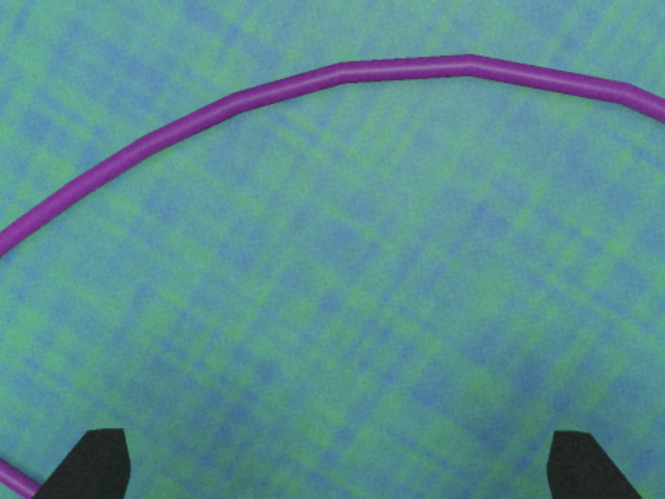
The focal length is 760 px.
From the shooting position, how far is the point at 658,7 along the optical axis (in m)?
0.162

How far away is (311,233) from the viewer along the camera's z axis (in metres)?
0.178

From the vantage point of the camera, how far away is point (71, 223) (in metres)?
0.183

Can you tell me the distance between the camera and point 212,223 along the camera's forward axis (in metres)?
0.180

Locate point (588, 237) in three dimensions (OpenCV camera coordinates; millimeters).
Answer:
(58, -3, 172)

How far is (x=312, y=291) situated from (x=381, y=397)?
0.101 ft

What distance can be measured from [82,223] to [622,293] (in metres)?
0.128

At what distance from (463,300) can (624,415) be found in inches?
1.87

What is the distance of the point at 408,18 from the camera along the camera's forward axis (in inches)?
6.57

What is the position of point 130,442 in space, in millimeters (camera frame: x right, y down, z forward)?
(-51, 49, 192)

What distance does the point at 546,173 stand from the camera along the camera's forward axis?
17.0 centimetres

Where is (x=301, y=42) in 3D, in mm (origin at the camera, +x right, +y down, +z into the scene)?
(-7, -46, 170)

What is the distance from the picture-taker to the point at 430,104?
17.0cm

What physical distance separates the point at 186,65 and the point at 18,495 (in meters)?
0.118

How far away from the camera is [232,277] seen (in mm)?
182

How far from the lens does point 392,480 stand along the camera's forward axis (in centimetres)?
18.8

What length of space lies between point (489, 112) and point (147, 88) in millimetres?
78
